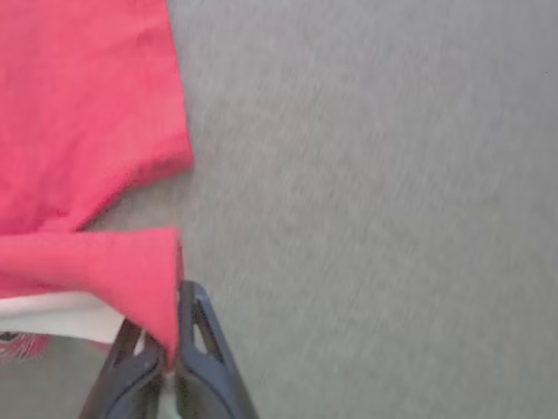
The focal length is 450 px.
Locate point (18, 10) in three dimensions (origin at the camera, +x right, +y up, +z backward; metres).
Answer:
(-0.146, 0.115, -0.240)

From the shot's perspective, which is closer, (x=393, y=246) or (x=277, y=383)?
(x=277, y=383)

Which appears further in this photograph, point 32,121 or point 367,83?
point 367,83

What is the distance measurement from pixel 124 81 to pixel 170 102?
2.9 cm

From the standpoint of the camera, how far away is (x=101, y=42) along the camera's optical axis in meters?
0.249

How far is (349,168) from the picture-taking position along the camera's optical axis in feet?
0.862

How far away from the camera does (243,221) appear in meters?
0.240

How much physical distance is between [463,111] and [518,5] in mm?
87

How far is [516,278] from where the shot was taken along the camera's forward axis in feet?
0.877

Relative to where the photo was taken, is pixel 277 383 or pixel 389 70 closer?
pixel 277 383

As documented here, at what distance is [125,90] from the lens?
0.795 feet

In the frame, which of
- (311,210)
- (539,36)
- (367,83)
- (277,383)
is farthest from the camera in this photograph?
(539,36)

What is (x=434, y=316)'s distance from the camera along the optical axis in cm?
25.0

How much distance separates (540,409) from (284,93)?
210 mm

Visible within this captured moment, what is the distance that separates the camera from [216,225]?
23.6cm

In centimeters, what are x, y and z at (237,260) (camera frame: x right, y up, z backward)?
(-2.1, -2.6, -23.4)

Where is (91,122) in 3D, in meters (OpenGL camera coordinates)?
(-0.100, 0.048, -0.233)

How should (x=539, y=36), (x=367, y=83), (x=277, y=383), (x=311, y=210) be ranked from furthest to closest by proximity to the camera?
(x=539, y=36) > (x=367, y=83) > (x=311, y=210) > (x=277, y=383)

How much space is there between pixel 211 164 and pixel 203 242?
0.043 meters

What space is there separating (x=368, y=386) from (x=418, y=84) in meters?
0.172

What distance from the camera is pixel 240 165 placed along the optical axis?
0.816 ft

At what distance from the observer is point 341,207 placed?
0.255m

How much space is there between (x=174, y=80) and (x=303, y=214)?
10.1 cm
